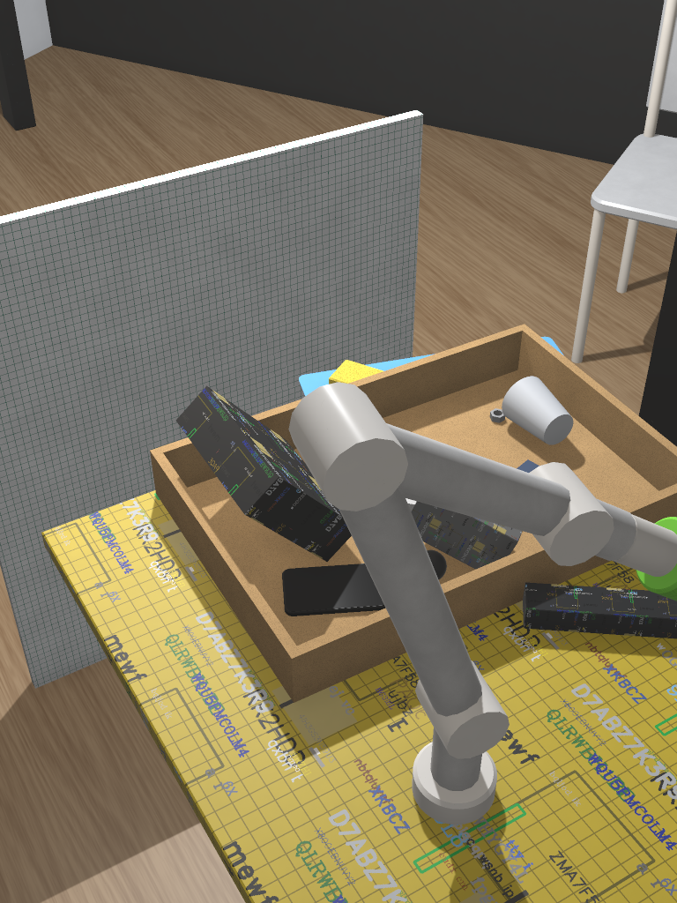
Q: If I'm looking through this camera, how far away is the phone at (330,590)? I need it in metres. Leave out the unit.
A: 1.39
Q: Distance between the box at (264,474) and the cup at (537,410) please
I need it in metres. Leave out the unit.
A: 0.45
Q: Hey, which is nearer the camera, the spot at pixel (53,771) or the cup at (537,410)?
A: cup at (537,410)
